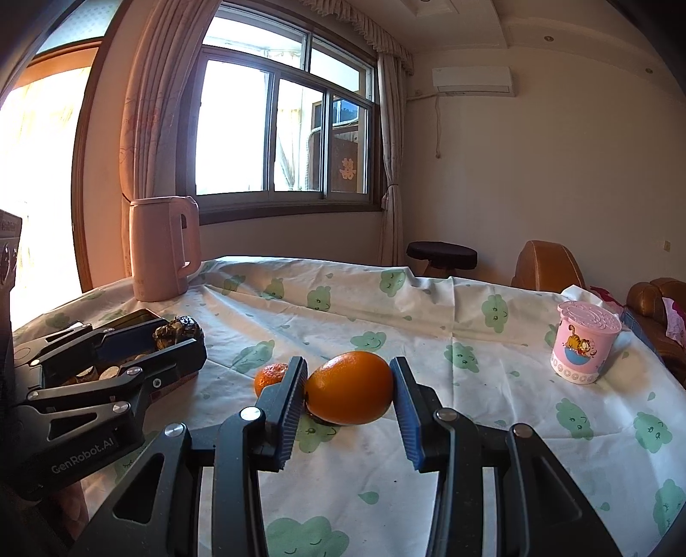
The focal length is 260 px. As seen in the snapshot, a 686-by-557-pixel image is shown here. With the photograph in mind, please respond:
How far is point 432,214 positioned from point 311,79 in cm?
164.1

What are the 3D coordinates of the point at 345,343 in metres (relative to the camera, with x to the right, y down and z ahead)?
(0.000, 0.064, 0.344)

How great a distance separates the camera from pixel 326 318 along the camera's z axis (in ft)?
1.336

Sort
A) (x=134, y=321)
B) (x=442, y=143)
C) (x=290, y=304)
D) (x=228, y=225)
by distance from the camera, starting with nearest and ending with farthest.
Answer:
(x=134, y=321)
(x=290, y=304)
(x=228, y=225)
(x=442, y=143)

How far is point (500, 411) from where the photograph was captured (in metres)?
0.209

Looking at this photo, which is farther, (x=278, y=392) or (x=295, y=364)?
(x=295, y=364)

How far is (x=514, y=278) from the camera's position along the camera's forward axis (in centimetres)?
176.9

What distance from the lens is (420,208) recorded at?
2427mm

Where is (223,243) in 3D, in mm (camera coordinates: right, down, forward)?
(-658, -280, 1291)

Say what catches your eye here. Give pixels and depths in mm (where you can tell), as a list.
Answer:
- large orange (350, 388): 100 mm
- small tangerine (270, 377)
- white cloth (429, 317): 378 mm
- pink cartoon cup (585, 347)

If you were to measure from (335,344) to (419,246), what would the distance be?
1.924m

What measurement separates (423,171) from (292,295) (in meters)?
2.376

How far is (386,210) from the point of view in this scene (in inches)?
91.39

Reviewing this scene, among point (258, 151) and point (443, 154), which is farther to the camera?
point (443, 154)

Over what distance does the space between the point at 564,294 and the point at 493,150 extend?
7.139 ft

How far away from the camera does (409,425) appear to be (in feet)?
0.262

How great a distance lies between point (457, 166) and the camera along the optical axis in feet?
6.871

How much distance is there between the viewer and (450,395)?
0.768ft
